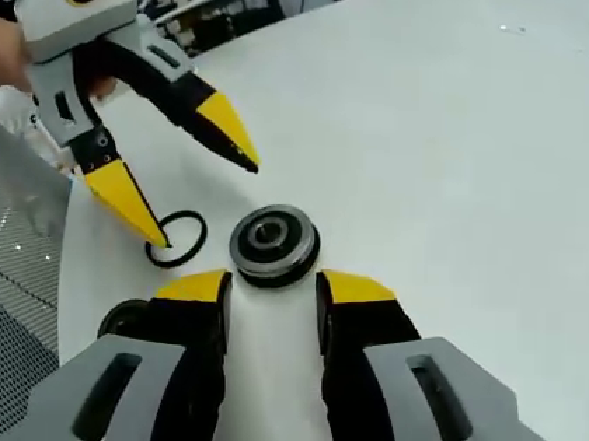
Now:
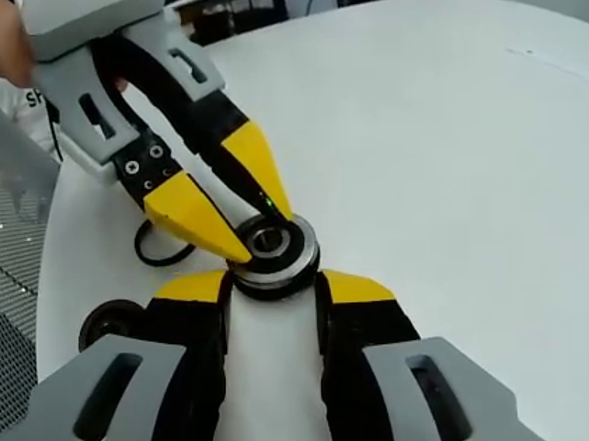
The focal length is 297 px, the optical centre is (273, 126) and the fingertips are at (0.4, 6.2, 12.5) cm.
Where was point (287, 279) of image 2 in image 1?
[287, 266]
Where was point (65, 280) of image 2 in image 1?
[83, 288]
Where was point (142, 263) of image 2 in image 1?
[154, 266]
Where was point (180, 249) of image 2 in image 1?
[188, 249]
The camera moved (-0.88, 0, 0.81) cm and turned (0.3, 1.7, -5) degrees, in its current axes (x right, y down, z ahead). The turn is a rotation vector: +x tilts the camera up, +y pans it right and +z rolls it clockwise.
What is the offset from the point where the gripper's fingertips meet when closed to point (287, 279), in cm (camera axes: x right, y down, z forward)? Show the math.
In image 1: (287, 266)
Lens distortion: too large to triangulate
Depth ≈ 11.0 cm
Right of the camera ≈ 0.6 cm
Down from the camera ≈ 6.2 cm
Offset = (right, down, depth) − fingertips = (0.6, 6.2, 11.0) − (0.4, 6.2, 12.5) = (0.2, 0.0, -1.5) cm
Is that point where the fingertips would close? yes
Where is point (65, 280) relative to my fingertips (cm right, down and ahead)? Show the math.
In image 1: (83, 288)
Lens distortion: too large to triangulate
Depth ≈ 13.4 cm
Right of the camera ≈ -13.1 cm
Down from the camera ≈ 9.7 cm
Offset = (right, down, depth) − fingertips = (-13.1, 9.7, 13.4) − (0.4, 6.2, 12.5) = (-13.5, 3.5, 0.9) cm
Is that point where the fingertips would close? no
